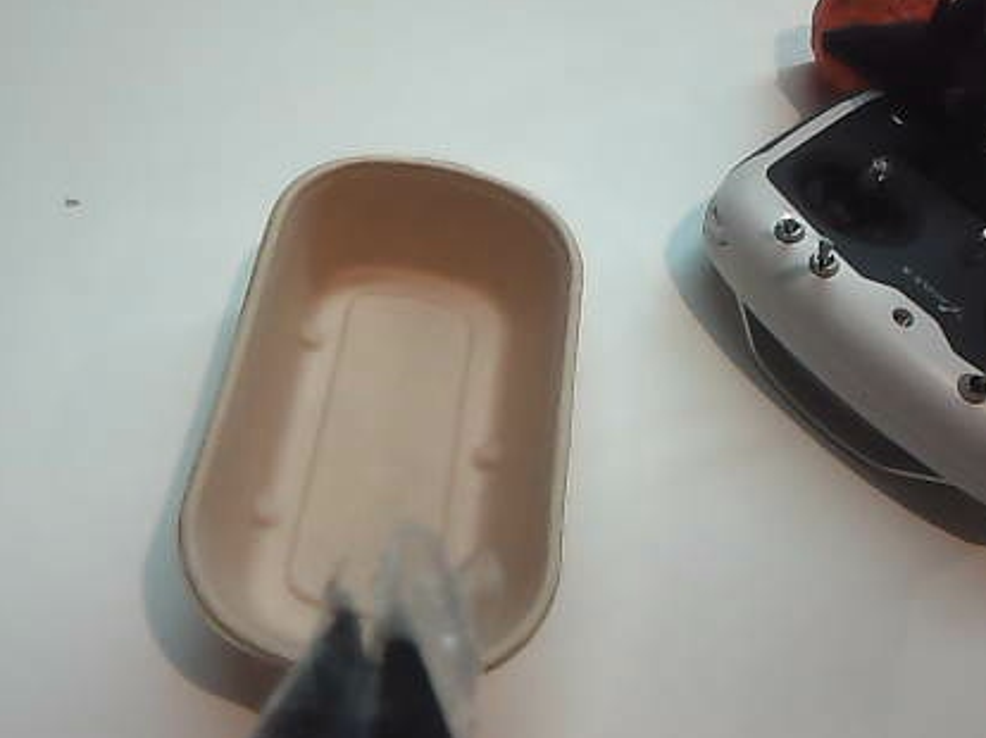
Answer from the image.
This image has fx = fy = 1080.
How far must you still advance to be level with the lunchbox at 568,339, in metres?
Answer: About 0.243 metres along the axis.
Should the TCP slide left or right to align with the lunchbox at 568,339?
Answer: Going by the photo, right.
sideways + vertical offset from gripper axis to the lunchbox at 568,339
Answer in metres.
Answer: It's 0.041 metres to the right and 0.137 metres down in the gripper's frame.
